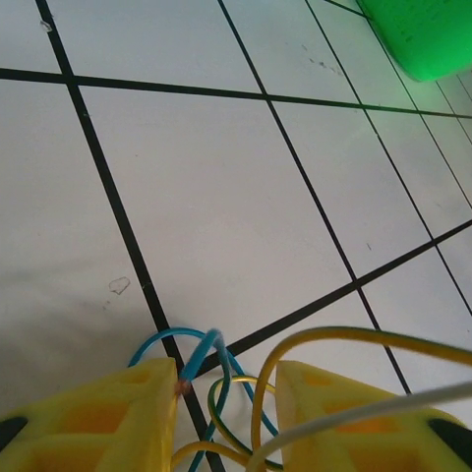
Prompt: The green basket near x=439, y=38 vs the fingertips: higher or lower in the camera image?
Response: Higher.

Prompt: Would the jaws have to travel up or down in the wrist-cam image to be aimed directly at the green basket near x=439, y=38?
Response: Up.

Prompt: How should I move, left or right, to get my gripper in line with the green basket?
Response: Right.

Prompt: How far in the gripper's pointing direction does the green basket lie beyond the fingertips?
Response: 27.7 cm.

